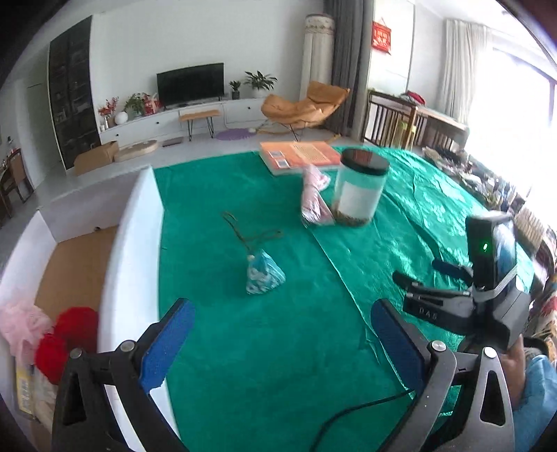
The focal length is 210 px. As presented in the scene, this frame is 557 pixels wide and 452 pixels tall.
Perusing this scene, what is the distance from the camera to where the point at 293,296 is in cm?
24.7

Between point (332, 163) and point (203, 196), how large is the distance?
30.6 centimetres

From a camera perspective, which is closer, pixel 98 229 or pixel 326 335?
pixel 326 335

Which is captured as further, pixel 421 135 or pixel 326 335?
pixel 421 135

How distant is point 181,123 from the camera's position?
82.88 inches

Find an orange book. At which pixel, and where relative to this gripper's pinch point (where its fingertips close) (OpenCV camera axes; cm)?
(299, 155), offset (4.6, -23.9, 36.4)

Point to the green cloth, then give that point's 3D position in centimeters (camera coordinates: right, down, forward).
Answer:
[265, 376], at (-1.5, 13.3, 17.8)

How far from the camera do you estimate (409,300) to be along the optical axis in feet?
0.555

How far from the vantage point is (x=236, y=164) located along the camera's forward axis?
49.5 cm

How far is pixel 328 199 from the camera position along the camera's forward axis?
40.0cm

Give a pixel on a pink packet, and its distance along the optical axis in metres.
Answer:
(313, 198), 0.339 metres

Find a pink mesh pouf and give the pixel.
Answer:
(17,327)

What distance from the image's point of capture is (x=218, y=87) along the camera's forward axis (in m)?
2.074

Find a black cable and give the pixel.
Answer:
[359,406]

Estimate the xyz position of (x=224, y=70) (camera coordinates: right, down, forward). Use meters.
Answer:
(-0.693, -2.056, 1.942)

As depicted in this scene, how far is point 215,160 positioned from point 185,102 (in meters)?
2.360

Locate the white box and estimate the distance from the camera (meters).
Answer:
(132,264), 0.177 meters

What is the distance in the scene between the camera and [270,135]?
2180 mm

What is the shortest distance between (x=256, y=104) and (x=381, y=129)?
1.518 metres

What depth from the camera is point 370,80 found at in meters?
1.749

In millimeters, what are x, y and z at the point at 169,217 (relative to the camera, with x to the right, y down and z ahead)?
(-197, -39, 343)

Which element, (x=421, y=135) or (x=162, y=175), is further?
(x=421, y=135)

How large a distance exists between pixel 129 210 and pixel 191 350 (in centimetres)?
17.2
